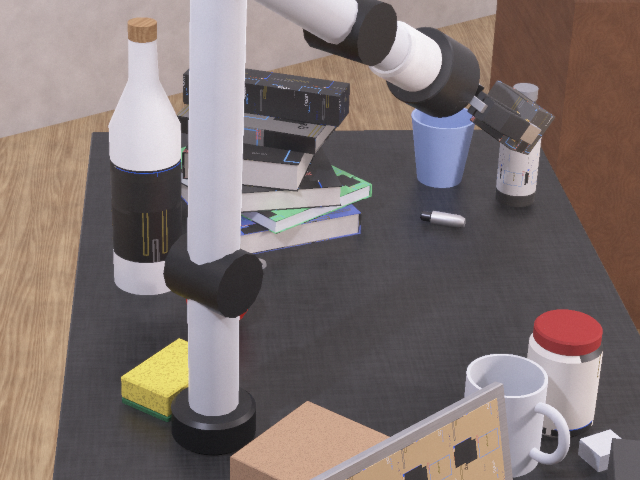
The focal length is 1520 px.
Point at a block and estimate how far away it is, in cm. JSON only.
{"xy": [597, 449], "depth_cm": 140.2}
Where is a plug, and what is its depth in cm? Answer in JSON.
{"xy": [443, 219], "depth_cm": 182.4}
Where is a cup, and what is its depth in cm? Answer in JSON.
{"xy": [441, 147], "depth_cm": 189.3}
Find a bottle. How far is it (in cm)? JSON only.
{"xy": [144, 169], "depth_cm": 159.3}
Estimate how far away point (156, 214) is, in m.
1.62
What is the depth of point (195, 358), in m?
1.38
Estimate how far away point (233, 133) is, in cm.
127.8
